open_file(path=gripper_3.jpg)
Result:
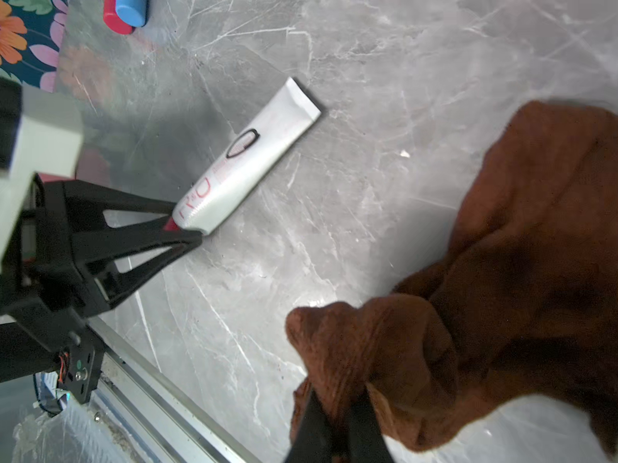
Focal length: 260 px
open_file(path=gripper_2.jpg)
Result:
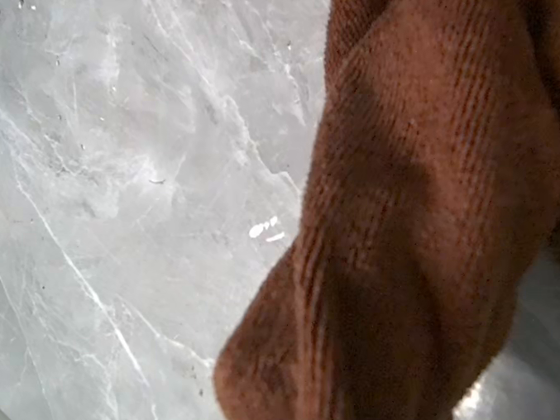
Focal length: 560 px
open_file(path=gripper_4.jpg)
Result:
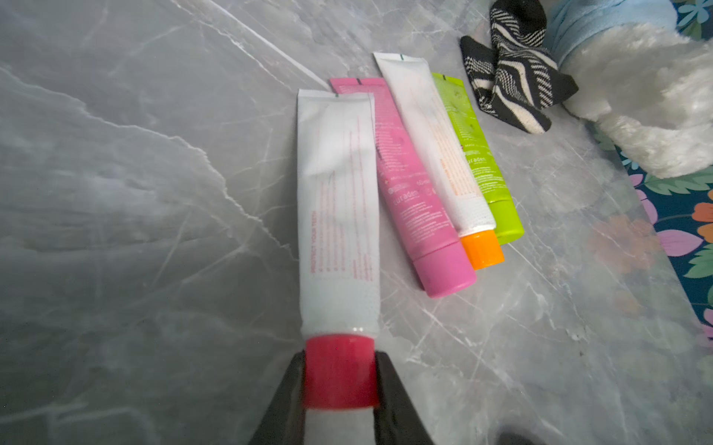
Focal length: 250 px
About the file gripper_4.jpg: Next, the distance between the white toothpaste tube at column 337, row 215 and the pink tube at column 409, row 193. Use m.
0.055 metres
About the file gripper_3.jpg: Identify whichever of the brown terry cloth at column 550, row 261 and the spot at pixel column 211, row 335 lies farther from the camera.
the spot at pixel column 211, row 335
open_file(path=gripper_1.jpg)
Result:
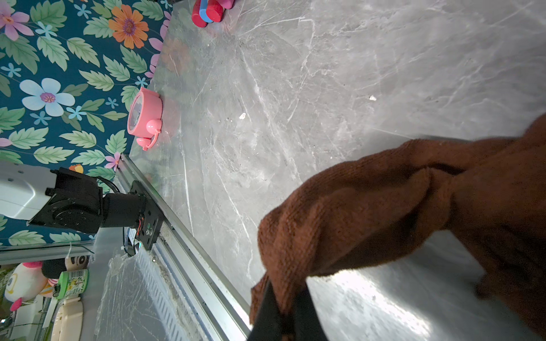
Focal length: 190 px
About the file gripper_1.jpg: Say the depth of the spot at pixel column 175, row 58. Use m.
0.486 metres
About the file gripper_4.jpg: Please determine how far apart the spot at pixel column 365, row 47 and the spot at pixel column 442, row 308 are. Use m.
0.196 metres
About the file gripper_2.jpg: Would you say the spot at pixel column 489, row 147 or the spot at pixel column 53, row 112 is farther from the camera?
the spot at pixel column 53, row 112
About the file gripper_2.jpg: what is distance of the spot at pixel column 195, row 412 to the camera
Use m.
0.201 metres
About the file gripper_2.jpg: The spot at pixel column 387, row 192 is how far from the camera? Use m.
0.089 metres
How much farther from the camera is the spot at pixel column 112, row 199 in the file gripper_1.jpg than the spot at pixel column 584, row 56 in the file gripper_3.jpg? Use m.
0.255 metres
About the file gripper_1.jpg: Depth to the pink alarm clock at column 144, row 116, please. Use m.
0.455 metres
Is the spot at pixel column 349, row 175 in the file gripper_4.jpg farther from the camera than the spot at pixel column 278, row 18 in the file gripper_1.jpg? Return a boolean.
false
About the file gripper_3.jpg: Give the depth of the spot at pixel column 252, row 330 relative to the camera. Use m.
0.220 metres
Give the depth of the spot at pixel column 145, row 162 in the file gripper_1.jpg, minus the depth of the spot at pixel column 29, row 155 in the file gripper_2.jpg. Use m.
0.227 metres
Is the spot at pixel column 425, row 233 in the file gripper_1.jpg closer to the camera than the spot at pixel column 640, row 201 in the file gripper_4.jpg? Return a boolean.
true
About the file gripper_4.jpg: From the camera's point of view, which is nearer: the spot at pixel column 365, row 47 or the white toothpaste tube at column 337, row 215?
the white toothpaste tube at column 337, row 215
